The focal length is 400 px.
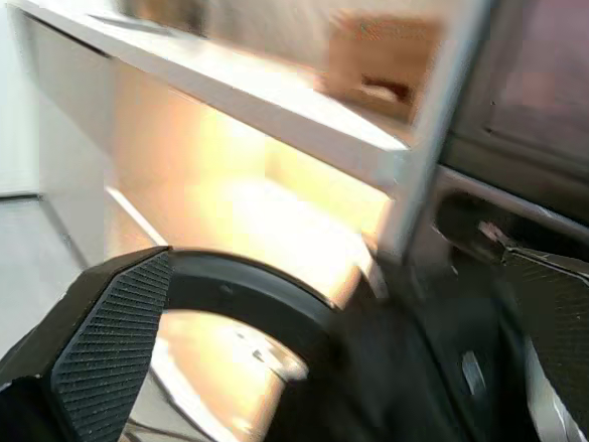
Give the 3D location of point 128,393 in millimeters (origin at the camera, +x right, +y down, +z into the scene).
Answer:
(-35, 36, 82)

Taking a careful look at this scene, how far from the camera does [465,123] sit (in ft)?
1.201

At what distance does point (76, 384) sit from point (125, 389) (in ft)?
0.059

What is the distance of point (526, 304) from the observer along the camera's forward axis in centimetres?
9.9

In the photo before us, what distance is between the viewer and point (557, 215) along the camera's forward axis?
32.5 cm

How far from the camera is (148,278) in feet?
0.303

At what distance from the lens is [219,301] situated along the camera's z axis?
15.02 inches

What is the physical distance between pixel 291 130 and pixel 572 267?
0.381m

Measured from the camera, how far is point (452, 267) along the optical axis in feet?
1.287

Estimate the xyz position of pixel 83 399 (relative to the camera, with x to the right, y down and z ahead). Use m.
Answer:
(-0.036, 0.031, 0.067)

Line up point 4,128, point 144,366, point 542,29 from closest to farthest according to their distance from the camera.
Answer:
point 144,366 < point 542,29 < point 4,128

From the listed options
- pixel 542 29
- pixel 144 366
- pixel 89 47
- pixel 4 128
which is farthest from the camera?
pixel 4 128

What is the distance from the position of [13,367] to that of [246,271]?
0.317 m

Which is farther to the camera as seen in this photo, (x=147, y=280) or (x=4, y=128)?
(x=4, y=128)

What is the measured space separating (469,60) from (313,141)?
0.542ft

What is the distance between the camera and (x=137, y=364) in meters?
0.086

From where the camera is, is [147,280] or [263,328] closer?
[147,280]

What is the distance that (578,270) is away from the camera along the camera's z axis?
83mm

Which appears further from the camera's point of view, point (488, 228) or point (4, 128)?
point (4, 128)

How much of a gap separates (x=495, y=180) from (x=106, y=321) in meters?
0.361

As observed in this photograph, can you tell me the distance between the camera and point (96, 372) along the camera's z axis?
0.232ft

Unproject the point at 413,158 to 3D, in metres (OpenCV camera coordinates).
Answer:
(0.117, -0.062, 0.391)

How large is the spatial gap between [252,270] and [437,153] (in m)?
0.212
